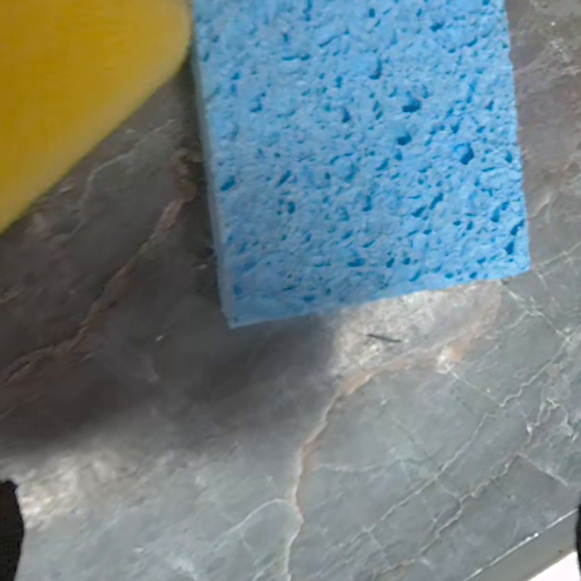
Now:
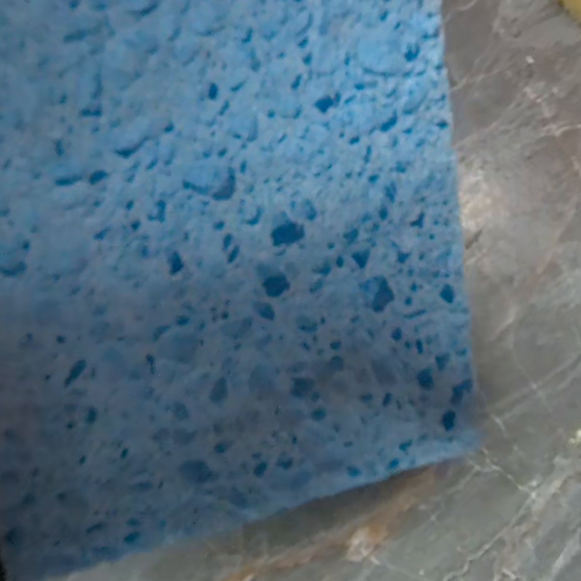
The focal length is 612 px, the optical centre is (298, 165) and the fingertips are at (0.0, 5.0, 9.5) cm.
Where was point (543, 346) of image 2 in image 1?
[570, 224]
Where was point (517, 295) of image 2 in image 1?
[551, 184]
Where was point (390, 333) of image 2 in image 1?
[472, 181]
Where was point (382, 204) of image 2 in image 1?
[468, 93]
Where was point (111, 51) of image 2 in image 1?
out of view
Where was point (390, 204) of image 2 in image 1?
[473, 93]
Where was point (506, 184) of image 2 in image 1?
[541, 105]
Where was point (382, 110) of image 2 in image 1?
[468, 34]
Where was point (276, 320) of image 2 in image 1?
[403, 162]
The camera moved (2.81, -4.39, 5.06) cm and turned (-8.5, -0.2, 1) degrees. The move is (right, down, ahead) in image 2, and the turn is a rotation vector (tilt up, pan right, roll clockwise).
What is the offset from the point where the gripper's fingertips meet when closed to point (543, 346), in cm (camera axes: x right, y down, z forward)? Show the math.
Match in image 1: (570, 224)
Lens distortion: small
Corrected for the turn = (570, 224) rotated by (8.5, 0.2, -1) degrees = (572, 128)
Disparity in y = 128 − 346 = -218 px
Pixels from centre = 128 − 165 = -37 px
Depth = (focal length × move down − pixels from centre × move ahead) ÷ disparity = (612 × (-4.39) − (-37) × 5.06) ÷ (-218) = (-2686.68 − (-187.22)) ÷ (-218) = -2499.46 ÷ (-218) = 11.5 cm
Right of the camera ≈ 4.6 cm
Down from the camera ≈ 3.2 cm
Offset = (right, down, depth) − fingertips = (4.6, 3.2, 11.5) − (0.0, 5.0, 9.5) = (4.6, -1.8, 2.0) cm
If I closed now, would that point be between the fingertips? no
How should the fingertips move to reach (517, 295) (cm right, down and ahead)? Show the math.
Match in image 1: (551, 184)
Lens distortion: small
Corrected for the turn = (551, 184) rotated by (8.5, 0.2, -1) degrees = (555, 88)
Disparity in y = 88 − 295 = -207 px
Pixels from centre = 88 − 165 = -77 px
Depth = (focal length × move down − pixels from centre × move ahead) ÷ disparity = (612 × (-4.39) − (-77) × 5.06) ÷ (-207) = (-2686.68 − (-389.62)) ÷ (-207) = -2297.06 ÷ (-207) = 11.1 cm
Right of the camera ≈ 4.0 cm
Down from the camera ≈ 2.2 cm
Offset = (right, down, depth) − fingertips = (4.0, 2.2, 11.1) − (0.0, 5.0, 9.5) = (4.0, -2.8, 1.6) cm
If I closed now, would that point be between the fingertips? no
